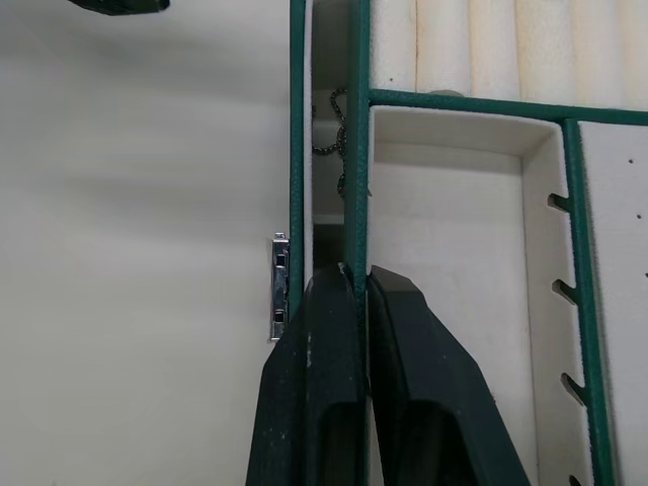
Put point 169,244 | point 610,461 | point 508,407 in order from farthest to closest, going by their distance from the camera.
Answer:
point 169,244 > point 508,407 > point 610,461

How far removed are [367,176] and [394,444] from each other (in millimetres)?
59

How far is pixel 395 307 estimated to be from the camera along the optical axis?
0.240 feet

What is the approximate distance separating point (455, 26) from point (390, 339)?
0.098 meters

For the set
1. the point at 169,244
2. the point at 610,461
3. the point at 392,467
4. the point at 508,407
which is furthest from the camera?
the point at 169,244

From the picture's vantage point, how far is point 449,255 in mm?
119

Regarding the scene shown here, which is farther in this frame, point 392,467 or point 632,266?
point 632,266

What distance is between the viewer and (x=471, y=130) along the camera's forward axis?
115 mm

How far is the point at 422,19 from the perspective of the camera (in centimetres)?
11.8

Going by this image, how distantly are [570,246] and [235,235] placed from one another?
137 mm

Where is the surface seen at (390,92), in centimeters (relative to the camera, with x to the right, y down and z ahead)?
(1.8, -3.9, 10.4)

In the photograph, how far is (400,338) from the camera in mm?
67

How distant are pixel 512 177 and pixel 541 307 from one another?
0.136 ft

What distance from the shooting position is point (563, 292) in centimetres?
10.7

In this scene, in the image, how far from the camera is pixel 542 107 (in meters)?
0.112

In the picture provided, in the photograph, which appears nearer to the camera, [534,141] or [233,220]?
[534,141]

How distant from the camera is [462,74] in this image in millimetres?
112

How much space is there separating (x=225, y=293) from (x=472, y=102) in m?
0.130

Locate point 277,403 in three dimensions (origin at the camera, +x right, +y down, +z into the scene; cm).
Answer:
(-0.7, 2.5, 6.1)

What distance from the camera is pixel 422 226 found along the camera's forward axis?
0.120m

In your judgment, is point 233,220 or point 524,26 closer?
point 524,26

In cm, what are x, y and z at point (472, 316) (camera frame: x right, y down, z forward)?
(4.3, 2.2, 11.6)

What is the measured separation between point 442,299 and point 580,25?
0.097 m
